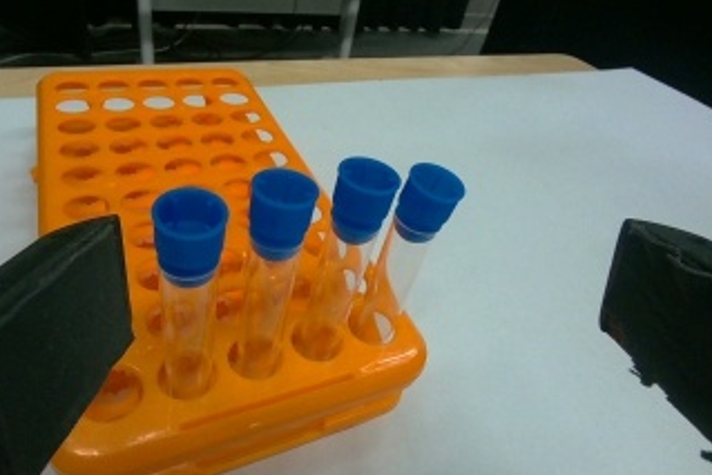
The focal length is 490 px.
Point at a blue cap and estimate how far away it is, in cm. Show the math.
Location: (188, 210)
Endpoints: (189, 188), (189, 286)
Apparent span = 286 - 188 = 98 px
Physical span ≈ 2.2 cm
Distance from the camera = focal length × physical span / apparent span = 490 × 2.2 / 98 = 11.0 cm
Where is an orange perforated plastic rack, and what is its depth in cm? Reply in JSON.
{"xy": [146, 132], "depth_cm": 25.3}
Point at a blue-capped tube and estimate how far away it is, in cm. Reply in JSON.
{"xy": [367, 181], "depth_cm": 12.8}
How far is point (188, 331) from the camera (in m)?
0.126
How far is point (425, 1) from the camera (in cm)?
246.4
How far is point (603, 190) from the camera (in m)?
0.382
